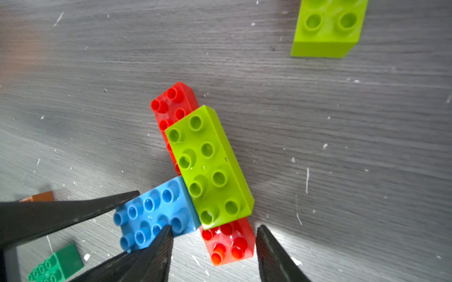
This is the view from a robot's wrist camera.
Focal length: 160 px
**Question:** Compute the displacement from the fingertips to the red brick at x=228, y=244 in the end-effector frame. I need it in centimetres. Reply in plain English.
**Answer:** Shift 0.6 centimeters to the right, 1.6 centimeters down and 0.3 centimeters forward.

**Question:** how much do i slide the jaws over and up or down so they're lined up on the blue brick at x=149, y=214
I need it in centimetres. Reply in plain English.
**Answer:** 4.6 centimeters to the left and 0.0 centimeters up in the gripper frame.

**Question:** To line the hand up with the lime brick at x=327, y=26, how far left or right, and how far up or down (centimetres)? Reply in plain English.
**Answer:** Go 6.0 centimeters to the right and 10.2 centimeters up.

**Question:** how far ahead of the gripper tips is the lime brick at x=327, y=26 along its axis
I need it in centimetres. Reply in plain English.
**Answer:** Approx. 4.2 centimeters.

